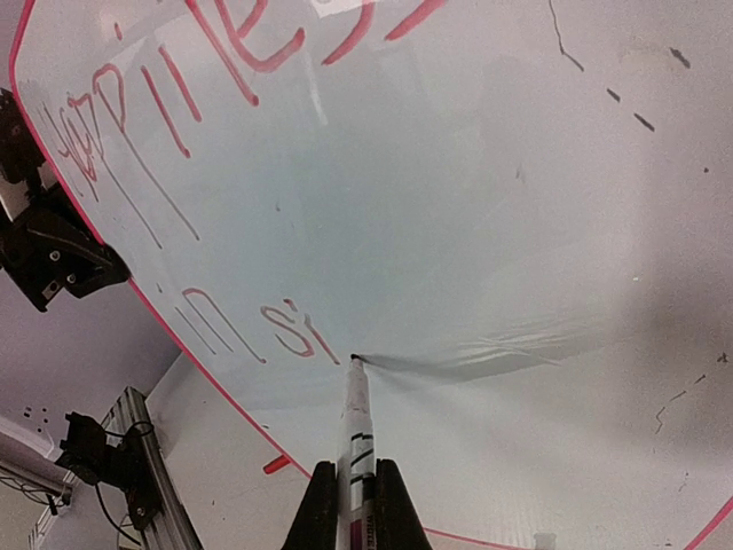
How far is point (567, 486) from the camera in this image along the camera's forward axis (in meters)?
0.153

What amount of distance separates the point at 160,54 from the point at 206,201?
51 millimetres

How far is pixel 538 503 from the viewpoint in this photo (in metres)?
0.177

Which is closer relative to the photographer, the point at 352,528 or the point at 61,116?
the point at 352,528

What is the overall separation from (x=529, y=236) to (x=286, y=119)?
6.4cm

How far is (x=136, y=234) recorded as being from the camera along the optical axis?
0.163 m

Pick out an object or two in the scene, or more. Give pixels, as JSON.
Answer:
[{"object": "marker", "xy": [357, 418]}]

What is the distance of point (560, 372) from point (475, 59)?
0.302 feet

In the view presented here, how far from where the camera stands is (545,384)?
0.114 m

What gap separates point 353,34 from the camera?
0.232 feet

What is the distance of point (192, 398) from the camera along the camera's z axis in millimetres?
594

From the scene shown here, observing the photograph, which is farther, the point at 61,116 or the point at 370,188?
the point at 61,116

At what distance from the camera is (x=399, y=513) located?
69 mm

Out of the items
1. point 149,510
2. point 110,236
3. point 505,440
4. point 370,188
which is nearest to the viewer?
point 370,188

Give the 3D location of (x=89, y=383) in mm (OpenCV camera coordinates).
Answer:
(-512, 207, 619)

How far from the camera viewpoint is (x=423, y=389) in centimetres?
14.5

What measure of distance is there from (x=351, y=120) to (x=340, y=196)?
22 millimetres

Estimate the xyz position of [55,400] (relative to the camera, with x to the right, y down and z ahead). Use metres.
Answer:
(-0.580, 0.241, 0.581)
